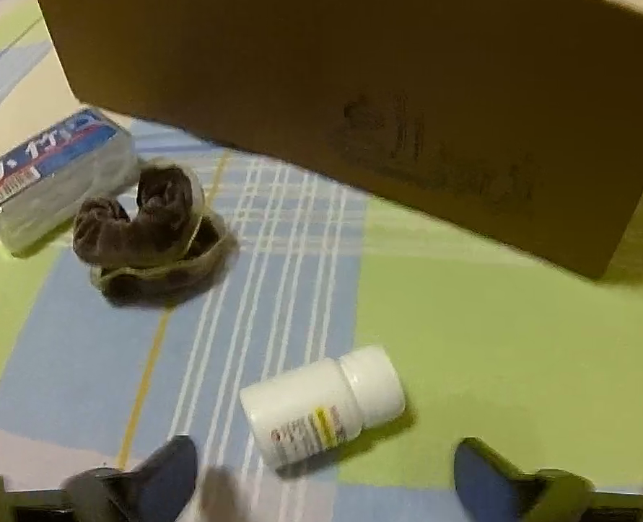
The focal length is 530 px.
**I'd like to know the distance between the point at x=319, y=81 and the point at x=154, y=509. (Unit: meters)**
around 0.175 meters

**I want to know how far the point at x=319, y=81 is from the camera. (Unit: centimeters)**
around 21.5 centimeters

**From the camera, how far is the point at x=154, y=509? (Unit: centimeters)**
around 9.6 centimeters

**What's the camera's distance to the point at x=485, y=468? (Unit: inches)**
around 4.1 inches

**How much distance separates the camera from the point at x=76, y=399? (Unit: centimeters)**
around 18.6 centimeters

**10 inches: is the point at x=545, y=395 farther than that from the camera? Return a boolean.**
false

